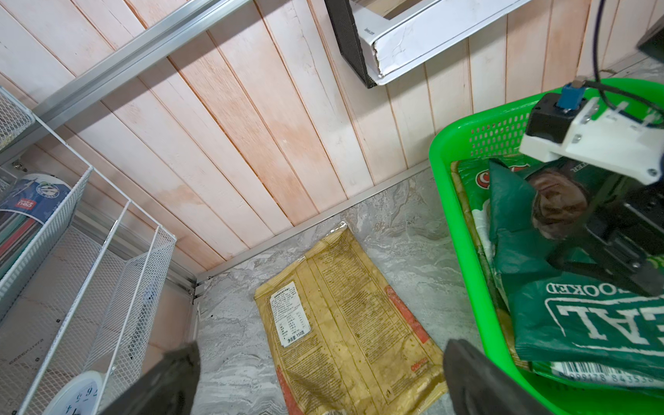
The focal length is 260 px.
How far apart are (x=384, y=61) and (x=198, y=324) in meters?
0.53

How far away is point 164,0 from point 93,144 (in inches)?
9.32

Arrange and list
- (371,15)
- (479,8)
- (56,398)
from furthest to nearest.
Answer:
(56,398), (371,15), (479,8)

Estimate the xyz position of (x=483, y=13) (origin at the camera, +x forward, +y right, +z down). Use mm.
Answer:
(248, 143, -173)

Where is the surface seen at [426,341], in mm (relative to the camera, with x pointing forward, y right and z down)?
(320, 113, 150)

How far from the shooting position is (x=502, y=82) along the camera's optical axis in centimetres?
46.9

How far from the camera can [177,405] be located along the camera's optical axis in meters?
0.08

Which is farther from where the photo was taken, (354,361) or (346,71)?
(346,71)

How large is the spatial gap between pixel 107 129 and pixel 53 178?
3.69 inches

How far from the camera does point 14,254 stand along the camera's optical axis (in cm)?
27.7

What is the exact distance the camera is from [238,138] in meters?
0.44

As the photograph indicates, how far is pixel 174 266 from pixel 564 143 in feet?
2.14

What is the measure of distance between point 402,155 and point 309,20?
0.921ft

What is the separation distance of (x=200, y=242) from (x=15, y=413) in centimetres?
31.5

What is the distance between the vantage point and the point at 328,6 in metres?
0.30

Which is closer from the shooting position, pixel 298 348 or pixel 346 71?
pixel 298 348

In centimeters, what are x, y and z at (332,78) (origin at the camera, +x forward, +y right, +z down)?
(41.1, 0.0, -19.4)

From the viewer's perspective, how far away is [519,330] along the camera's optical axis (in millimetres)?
253

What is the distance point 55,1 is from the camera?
27.7cm

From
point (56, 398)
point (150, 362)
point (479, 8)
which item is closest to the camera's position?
point (479, 8)

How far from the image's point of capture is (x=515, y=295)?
0.27m

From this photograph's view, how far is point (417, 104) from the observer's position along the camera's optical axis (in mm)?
465

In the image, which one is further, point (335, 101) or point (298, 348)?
point (335, 101)
